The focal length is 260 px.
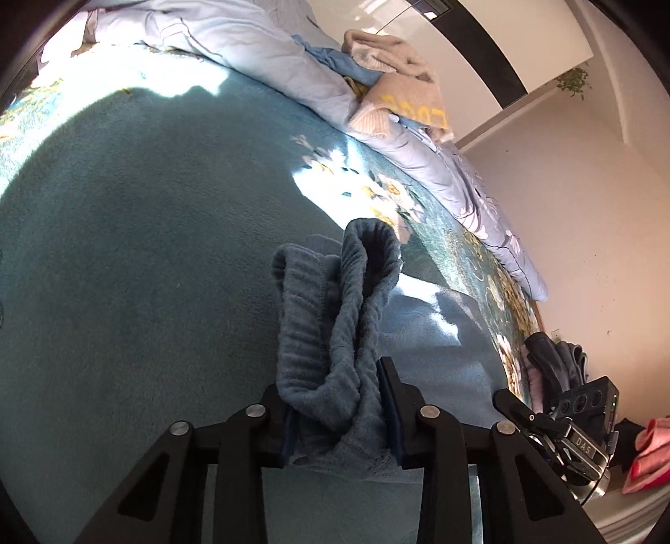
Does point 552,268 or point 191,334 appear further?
point 552,268

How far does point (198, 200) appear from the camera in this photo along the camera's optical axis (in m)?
0.15

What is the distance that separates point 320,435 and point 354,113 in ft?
1.32

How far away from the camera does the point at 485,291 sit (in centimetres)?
45.5

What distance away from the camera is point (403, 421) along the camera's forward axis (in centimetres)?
7.7

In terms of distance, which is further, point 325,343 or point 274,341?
point 274,341

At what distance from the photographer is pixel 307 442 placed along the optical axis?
89mm

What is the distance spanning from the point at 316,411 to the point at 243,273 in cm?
10.3

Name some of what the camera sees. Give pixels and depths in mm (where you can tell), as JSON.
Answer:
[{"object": "beige sweater", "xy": [398, 96], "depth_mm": 339}, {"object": "bunched ribbed waistband", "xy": [364, 260]}, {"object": "pale blue quilt", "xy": [260, 50]}]

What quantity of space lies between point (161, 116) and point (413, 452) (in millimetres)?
289

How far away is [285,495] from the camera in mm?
107

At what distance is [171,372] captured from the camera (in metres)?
0.10

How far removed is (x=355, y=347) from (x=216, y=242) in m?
0.11

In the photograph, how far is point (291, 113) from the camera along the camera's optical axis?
0.927 feet

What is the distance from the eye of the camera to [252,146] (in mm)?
208

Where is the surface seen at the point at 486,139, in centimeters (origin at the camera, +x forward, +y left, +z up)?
(263.2, -201.3, 212.4)

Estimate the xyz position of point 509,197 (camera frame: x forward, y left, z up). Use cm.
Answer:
(225.9, -189.7, 108.6)
